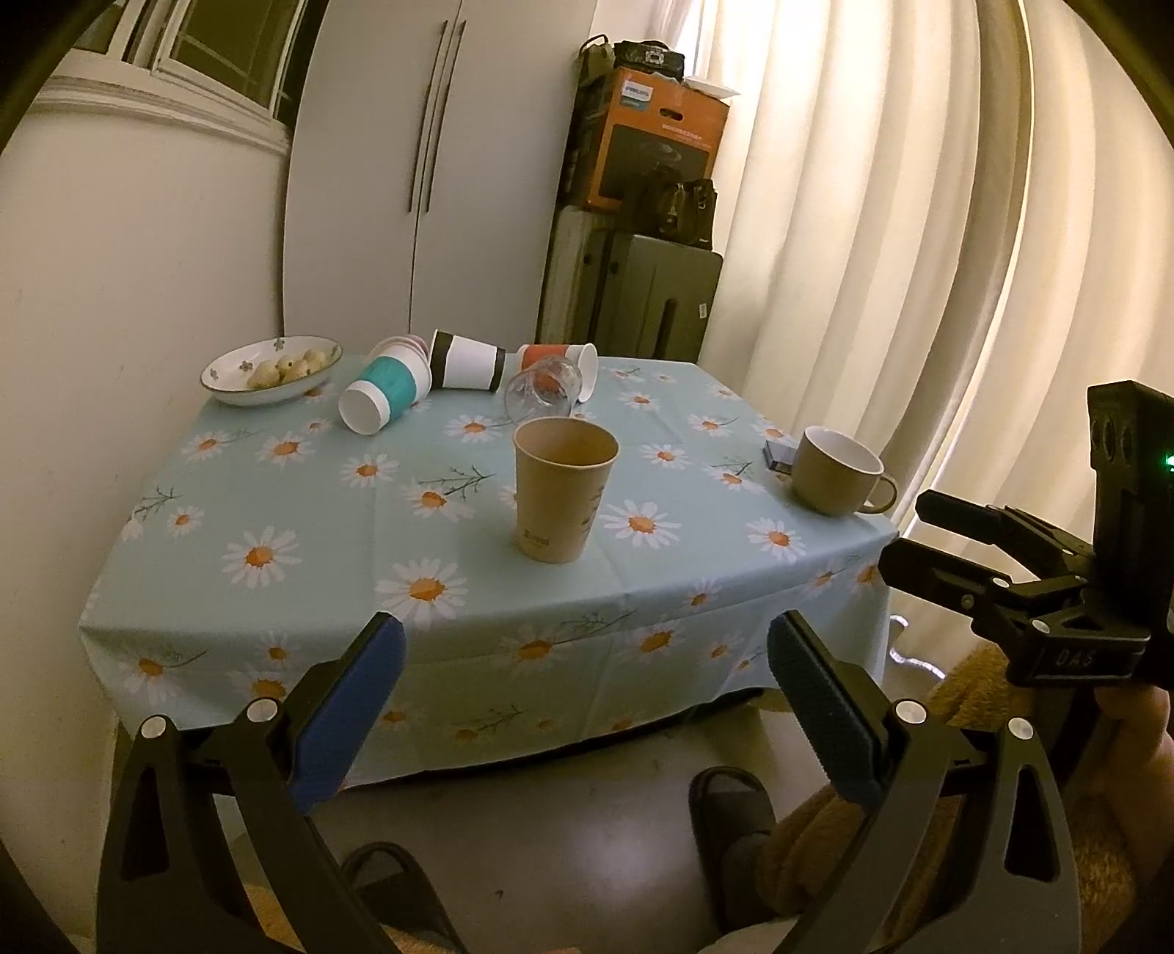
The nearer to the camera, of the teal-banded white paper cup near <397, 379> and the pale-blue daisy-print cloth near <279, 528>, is the pale-blue daisy-print cloth.
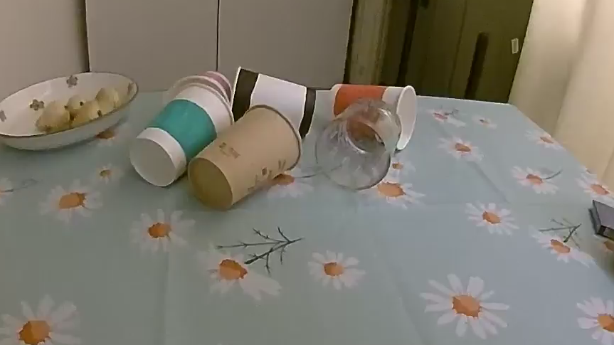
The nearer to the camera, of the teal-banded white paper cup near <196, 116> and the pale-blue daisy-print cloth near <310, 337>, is the pale-blue daisy-print cloth.
